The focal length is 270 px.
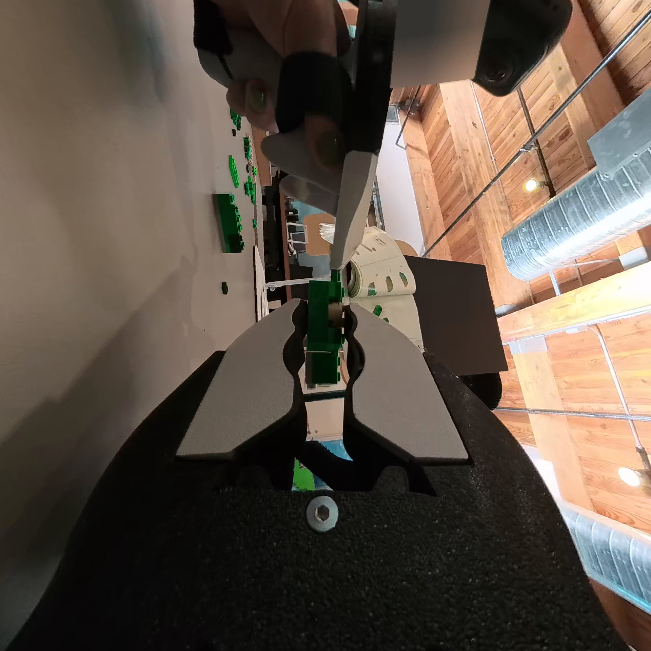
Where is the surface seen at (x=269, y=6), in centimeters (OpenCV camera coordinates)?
(-2.6, -14.6, 12.5)

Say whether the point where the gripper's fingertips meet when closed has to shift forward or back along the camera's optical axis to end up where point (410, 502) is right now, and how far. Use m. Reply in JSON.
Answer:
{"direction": "back", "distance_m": 0.092}

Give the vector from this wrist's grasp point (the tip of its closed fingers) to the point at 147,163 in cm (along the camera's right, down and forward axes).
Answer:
(-7.6, -5.9, -2.7)

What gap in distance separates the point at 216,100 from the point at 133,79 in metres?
0.185

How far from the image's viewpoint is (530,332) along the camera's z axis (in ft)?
8.273

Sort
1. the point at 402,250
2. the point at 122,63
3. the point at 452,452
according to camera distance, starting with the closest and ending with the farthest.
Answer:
the point at 452,452 → the point at 122,63 → the point at 402,250

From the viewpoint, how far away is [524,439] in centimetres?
329.9

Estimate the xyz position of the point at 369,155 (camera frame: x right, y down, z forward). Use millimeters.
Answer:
(20, -77, 124)

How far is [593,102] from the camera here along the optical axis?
6.854ft

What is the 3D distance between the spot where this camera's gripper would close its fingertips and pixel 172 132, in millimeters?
124

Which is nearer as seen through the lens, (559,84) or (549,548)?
(549,548)

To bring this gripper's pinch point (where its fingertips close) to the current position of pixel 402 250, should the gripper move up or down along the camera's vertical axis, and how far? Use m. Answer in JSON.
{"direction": "up", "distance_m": 0.167}

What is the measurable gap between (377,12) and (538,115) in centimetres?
408.5

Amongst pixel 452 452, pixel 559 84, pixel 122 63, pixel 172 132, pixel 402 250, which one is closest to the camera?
pixel 452 452

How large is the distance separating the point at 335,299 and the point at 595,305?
2647 millimetres

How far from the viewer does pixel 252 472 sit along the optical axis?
0.192 ft

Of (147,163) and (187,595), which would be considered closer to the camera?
(187,595)

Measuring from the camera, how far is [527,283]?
3.080 meters

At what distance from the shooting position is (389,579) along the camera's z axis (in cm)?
4.2

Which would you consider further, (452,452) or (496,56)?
(496,56)

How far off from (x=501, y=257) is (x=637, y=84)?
5.037 ft

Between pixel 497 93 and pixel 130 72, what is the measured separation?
0.199m

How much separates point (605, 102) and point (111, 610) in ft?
11.364

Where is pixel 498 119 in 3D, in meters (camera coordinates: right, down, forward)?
(2.138, -2.545, 3.380)

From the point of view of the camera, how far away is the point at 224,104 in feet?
0.983

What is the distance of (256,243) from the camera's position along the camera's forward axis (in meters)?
0.537

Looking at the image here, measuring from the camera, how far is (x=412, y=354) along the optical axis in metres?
0.093
